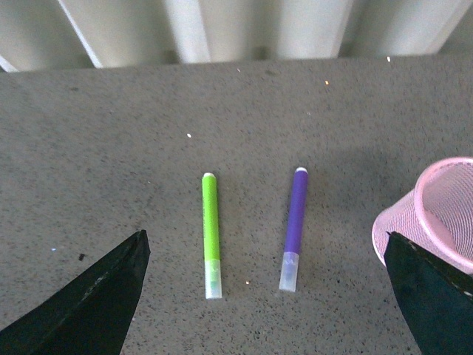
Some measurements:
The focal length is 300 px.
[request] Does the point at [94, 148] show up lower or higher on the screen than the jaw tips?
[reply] Higher.
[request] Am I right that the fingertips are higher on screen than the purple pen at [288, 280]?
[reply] Yes.
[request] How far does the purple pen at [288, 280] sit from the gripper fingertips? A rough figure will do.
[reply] Approx. 8 inches.
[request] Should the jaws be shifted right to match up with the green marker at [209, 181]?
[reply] No.
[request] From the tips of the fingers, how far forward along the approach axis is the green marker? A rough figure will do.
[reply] Approx. 8 inches.
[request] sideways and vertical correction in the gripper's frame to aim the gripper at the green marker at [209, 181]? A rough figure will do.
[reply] Left by 2 inches, down by 4 inches.
